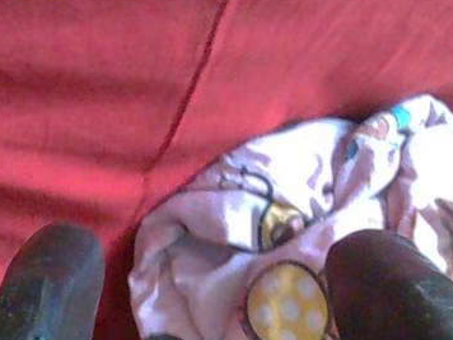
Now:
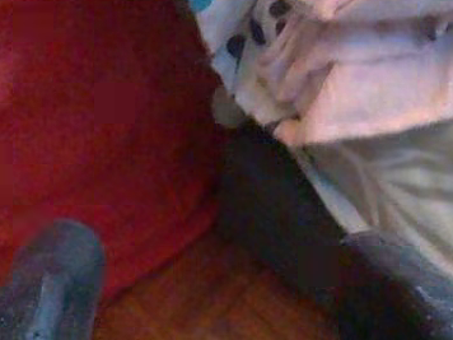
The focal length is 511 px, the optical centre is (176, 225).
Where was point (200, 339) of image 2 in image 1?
out of view
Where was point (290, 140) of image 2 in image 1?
out of view
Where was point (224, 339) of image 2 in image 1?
out of view
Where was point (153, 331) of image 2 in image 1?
out of view
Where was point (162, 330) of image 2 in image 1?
out of view
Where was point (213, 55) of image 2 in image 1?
out of view
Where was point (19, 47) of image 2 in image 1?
out of view
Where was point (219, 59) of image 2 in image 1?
out of view
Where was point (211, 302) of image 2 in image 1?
out of view
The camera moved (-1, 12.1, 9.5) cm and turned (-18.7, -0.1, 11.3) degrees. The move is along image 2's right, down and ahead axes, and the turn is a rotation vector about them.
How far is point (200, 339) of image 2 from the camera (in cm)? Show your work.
Same point in image 1: out of view, so can't triangulate
Depth by eye ~ 63.4 cm
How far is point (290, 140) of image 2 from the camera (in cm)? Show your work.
Same point in image 1: out of view, so can't triangulate
Depth by eye ~ 33.8 cm
